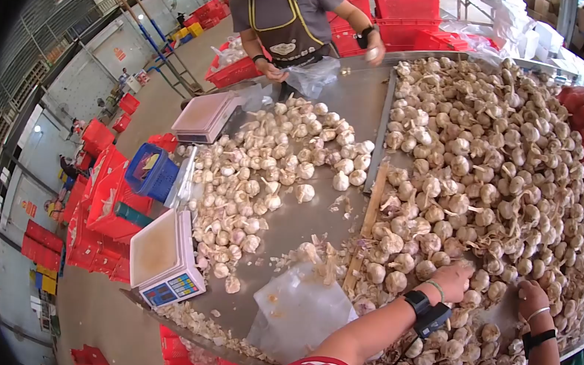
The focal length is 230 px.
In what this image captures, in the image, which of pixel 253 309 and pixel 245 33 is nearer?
pixel 253 309

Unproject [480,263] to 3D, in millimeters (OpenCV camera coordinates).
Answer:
(466, 204, 393)

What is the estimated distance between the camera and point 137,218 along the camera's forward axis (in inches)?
32.88

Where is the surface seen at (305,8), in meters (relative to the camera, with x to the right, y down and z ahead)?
(0.026, -0.658, 0.675)

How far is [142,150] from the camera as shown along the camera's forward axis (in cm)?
100.9

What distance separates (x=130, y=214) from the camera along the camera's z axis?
2.621 ft

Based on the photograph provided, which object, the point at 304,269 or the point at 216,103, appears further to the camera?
the point at 216,103

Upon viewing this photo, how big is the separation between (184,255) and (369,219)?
0.59 m

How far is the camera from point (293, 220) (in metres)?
0.69

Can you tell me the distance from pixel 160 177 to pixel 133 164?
1.011 feet

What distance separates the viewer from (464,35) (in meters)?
1.32

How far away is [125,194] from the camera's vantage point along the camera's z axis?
3.996ft

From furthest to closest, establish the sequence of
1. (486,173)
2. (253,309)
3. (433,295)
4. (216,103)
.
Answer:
(216,103) → (253,309) → (486,173) → (433,295)

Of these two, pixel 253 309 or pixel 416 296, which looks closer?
pixel 416 296

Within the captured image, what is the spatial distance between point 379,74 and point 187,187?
0.93 meters

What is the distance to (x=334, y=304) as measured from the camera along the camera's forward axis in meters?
0.47

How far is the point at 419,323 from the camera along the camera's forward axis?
292 millimetres

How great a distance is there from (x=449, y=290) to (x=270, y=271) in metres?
0.47

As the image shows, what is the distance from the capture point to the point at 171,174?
93.3cm

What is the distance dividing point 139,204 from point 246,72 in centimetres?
112.4

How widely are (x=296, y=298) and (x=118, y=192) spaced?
52.27 inches

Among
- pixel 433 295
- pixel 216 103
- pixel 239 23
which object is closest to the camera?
pixel 433 295

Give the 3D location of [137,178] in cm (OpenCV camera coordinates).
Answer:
(-80.0, -2.7, 97.5)
